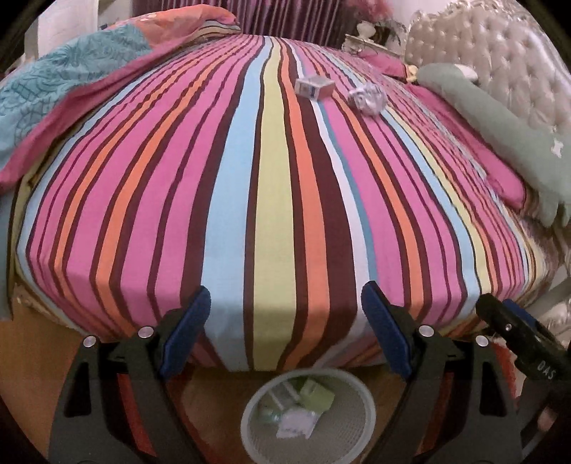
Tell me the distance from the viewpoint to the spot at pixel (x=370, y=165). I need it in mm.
242 mm.
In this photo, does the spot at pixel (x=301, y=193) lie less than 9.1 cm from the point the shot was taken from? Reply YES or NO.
NO.
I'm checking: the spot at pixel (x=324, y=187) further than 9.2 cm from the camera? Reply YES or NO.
YES.
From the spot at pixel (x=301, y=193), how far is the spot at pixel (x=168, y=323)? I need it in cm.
15.1 cm.
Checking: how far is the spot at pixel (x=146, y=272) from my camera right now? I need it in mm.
138 mm.
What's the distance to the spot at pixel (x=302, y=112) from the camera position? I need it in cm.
29.0 cm.
